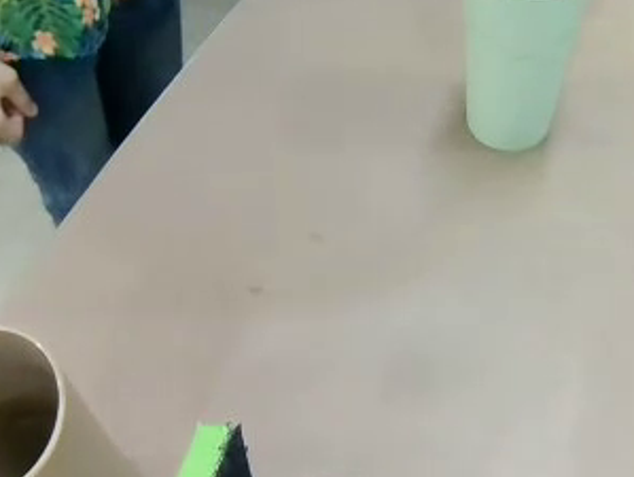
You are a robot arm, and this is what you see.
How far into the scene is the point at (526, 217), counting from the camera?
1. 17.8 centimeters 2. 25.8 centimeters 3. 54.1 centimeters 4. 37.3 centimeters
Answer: 3
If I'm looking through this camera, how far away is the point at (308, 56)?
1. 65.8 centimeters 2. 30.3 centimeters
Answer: 1
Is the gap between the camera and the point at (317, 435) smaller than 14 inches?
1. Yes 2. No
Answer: 2
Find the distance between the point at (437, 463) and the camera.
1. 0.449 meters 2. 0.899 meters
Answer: 1
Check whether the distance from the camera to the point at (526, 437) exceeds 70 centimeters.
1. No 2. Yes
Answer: 1
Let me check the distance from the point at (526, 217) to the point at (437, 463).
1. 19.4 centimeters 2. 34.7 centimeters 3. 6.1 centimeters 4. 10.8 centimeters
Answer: 1
